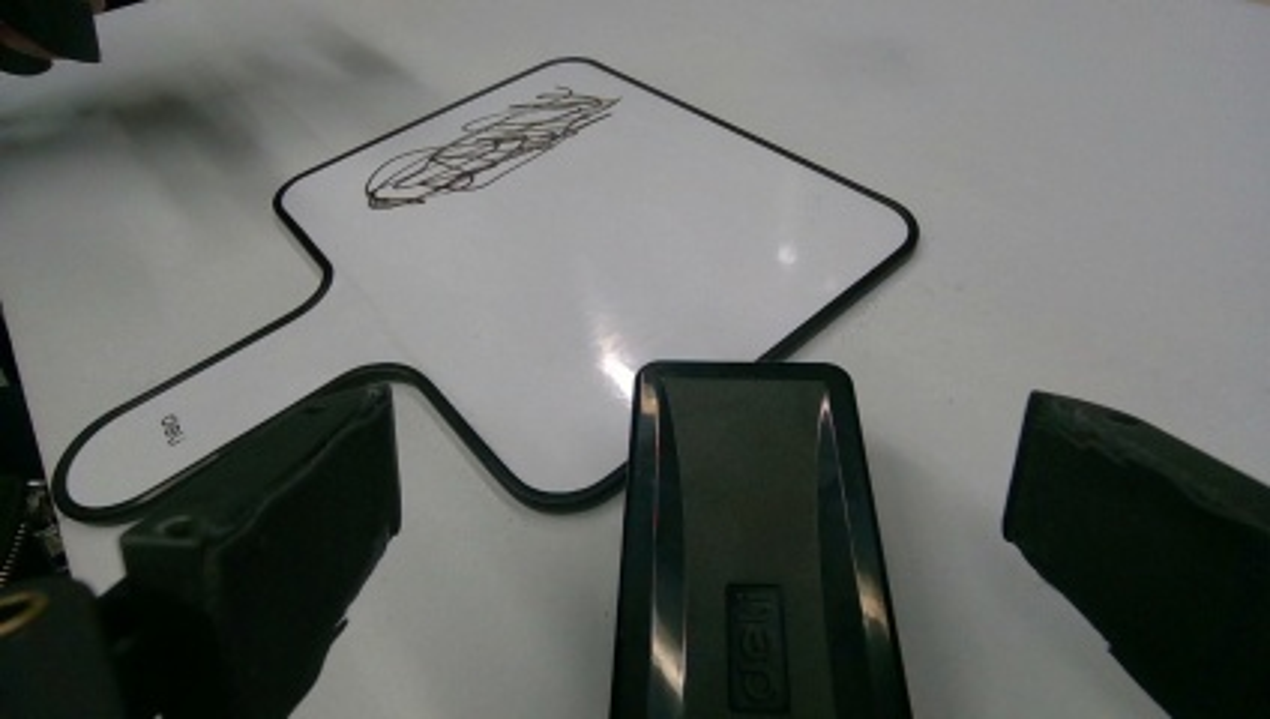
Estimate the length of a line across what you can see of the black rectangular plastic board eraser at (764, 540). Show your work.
Real size ~ 4.7 cm
Edges: (624, 540), (879, 540)
Size in pixels = 879 - 624 = 255 px
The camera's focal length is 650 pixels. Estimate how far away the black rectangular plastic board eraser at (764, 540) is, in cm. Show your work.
Depth = focal length * real size / size in pixels = 650 * 4.7 / 255 = 12.0 cm
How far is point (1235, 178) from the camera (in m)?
0.22
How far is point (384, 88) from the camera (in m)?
0.33
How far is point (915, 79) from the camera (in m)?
0.29
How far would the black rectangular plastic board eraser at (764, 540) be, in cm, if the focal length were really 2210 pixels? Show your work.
Depth = focal length * real size / size in pixels = 2210 * 4.7 / 255 = 40.7 cm
